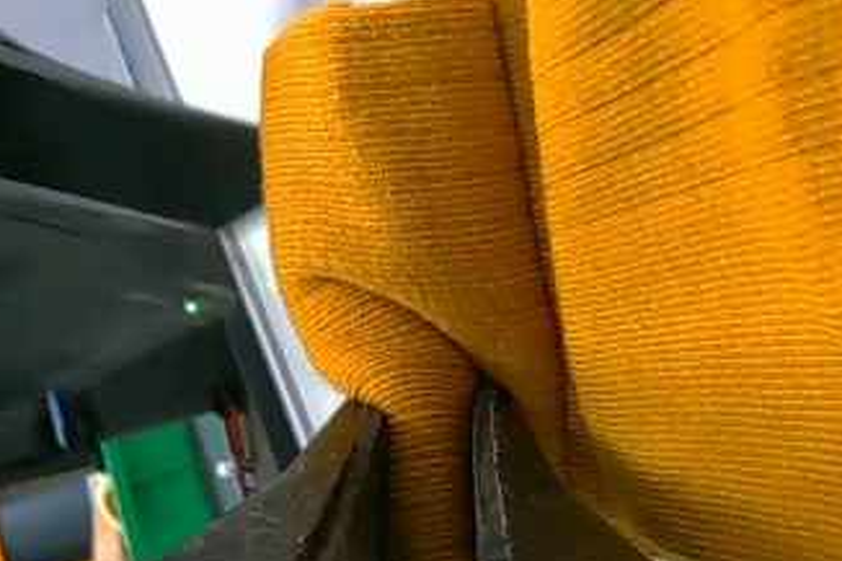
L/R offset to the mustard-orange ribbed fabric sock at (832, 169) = right 3 cm
